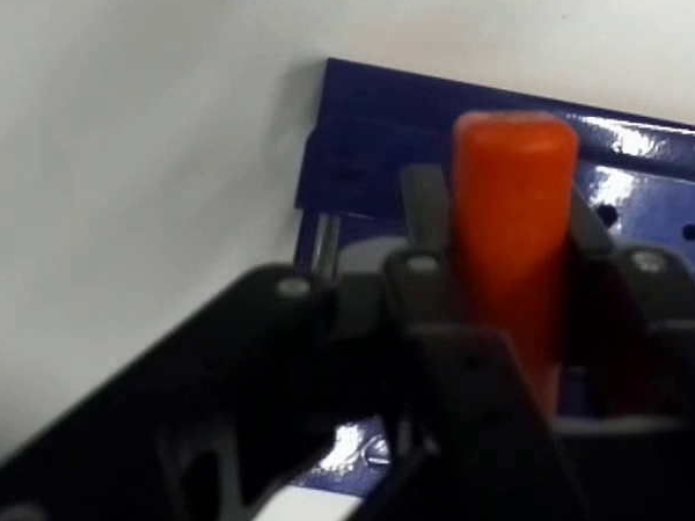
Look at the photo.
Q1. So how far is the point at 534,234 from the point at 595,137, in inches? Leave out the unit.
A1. 4.9

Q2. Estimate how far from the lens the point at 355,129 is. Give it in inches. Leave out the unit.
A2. 9.0

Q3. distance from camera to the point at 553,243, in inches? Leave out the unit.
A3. 5.4

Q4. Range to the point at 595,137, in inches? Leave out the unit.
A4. 9.8

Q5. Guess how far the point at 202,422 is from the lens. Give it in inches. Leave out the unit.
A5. 3.8

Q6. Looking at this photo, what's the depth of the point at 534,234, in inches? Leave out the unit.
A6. 5.4

